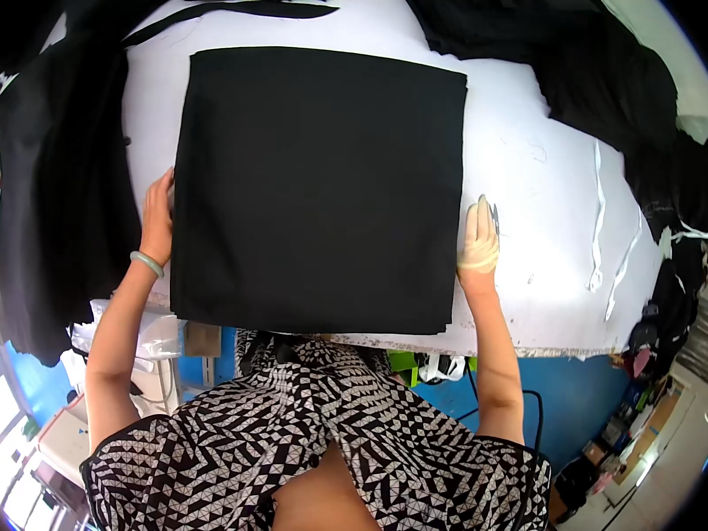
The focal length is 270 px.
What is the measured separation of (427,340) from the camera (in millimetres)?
554

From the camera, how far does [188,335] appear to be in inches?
46.96

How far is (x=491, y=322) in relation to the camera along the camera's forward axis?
39.8 cm

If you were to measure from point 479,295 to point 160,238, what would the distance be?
1.713 feet

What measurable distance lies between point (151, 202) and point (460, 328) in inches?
25.29

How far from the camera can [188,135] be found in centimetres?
34.0

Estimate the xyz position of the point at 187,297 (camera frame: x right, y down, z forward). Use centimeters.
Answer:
(-27.8, 5.4, 39.2)

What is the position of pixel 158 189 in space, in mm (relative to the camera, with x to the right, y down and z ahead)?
(-301, -120, 329)

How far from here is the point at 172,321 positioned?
52.7 cm

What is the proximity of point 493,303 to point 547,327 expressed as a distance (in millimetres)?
383

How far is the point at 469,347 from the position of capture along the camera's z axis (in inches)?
22.68

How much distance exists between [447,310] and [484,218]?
17.3 centimetres

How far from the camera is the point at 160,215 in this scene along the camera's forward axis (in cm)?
33.3

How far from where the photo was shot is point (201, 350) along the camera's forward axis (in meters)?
1.28

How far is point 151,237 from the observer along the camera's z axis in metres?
0.34

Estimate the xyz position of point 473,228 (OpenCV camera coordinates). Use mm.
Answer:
(197, -61, 416)
